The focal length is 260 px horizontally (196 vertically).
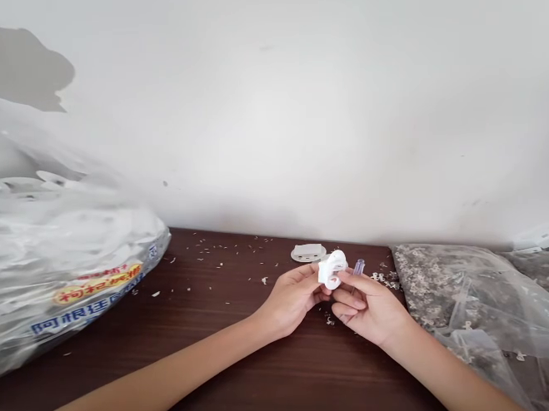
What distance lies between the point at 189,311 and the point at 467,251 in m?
0.505

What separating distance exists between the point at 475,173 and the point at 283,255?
407mm

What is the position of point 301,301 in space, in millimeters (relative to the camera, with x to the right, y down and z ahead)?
(32, 166, 331)

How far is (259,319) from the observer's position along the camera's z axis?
0.316 meters

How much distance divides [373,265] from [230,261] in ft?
0.909

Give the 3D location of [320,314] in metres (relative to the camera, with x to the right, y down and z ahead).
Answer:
(0.067, 0.221, 0.380)

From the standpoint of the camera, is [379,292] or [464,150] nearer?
[379,292]

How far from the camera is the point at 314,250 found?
51.9 centimetres

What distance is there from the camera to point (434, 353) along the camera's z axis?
24.8 centimetres

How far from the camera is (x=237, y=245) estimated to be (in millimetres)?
574

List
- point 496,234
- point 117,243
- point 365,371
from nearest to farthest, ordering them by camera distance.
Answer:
point 365,371
point 117,243
point 496,234

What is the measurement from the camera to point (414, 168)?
413mm

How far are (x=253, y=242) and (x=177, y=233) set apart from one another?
0.555ft

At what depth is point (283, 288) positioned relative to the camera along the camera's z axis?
360 millimetres

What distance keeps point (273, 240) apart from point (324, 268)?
26.7 cm

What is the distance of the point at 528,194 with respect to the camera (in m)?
0.400

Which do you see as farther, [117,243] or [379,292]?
[117,243]

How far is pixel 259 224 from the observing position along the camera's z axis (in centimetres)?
58.6

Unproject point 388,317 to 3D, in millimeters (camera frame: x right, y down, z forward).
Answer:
(138, 185, 288)

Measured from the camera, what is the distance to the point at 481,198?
1.402ft

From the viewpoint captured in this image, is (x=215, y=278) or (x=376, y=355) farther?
(x=215, y=278)

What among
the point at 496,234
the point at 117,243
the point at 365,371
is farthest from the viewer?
the point at 496,234

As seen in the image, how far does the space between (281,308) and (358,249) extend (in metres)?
0.280
